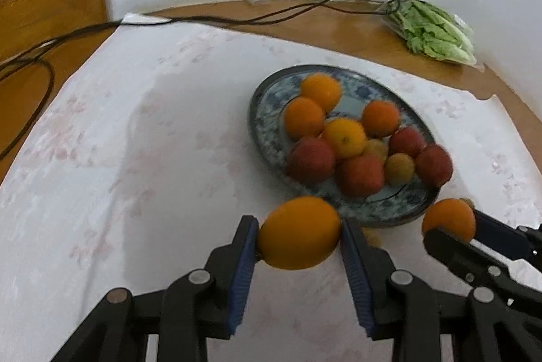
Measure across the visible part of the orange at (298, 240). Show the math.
Physical size ≈ 3.1 cm
Opposite edges: (298, 197), (298, 270)
Apparent size = 270 − 197 = 73 px
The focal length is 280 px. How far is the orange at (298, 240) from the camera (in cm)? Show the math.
Depth = focal length × physical size / apparent size = 280 × 3.1 / 73 = 11.9 cm
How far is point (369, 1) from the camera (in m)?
0.550
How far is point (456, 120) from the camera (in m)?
0.321
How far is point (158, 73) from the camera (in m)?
0.239
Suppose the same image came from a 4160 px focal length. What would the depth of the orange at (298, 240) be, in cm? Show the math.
Depth = focal length × physical size / apparent size = 4160 × 3.1 / 73 = 176.7 cm
